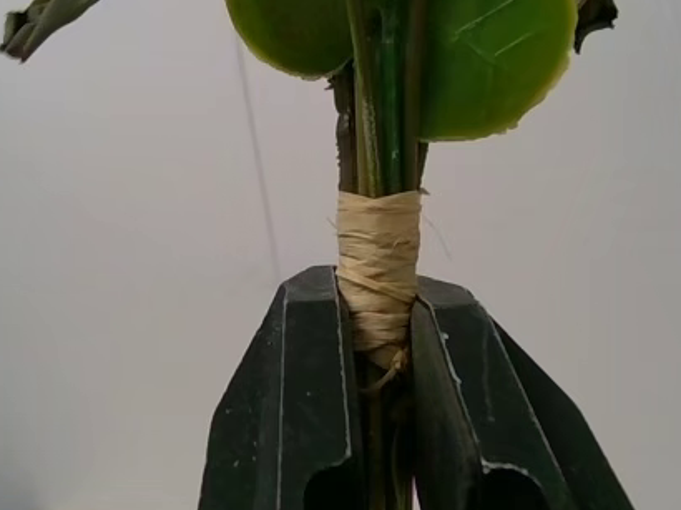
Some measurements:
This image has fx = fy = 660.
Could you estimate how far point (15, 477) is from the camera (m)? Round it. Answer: ~0.81 meters
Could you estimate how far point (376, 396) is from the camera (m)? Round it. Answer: ~0.08 meters
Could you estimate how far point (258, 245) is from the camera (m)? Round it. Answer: ~0.66 meters
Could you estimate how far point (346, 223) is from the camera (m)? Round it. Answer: ~0.09 meters
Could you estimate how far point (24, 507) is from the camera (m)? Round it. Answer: ~0.81 meters
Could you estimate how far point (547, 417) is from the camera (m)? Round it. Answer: ~0.07 meters
